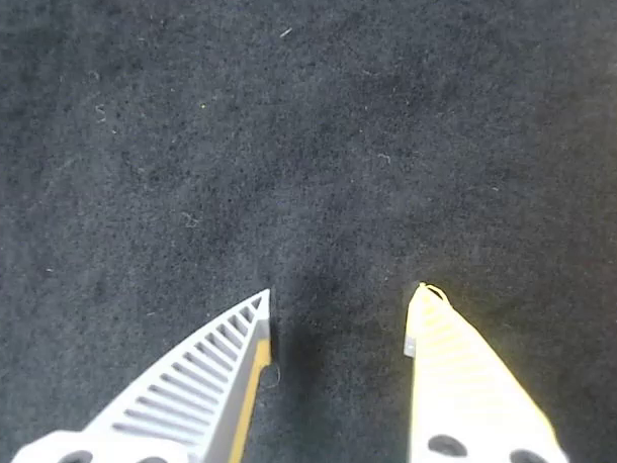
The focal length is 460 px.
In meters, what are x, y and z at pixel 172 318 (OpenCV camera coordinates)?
(-0.040, 0.026, 0.136)

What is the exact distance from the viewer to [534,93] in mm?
139

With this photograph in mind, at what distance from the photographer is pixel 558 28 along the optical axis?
0.141 meters

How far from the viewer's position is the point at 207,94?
144mm

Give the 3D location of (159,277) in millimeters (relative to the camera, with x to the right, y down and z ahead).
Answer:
(-45, 14, 138)

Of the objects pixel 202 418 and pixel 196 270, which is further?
pixel 196 270

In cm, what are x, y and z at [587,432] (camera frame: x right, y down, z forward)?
(7.6, 5.5, 12.8)

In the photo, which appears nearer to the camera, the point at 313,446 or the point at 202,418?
the point at 202,418

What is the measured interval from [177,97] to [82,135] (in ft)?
0.107

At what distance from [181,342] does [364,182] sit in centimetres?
7.2

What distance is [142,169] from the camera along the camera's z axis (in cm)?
14.2

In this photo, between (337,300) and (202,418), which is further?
(337,300)

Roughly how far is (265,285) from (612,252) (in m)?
0.099

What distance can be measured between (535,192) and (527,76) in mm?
35

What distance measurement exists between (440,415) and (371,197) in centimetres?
7.0

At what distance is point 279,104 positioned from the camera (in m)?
0.142

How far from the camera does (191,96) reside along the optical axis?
0.144m

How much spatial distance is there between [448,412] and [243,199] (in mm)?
83

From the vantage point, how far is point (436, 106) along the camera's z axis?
14.0 centimetres

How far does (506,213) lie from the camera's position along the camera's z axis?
0.135 m

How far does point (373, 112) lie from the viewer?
5.54 inches
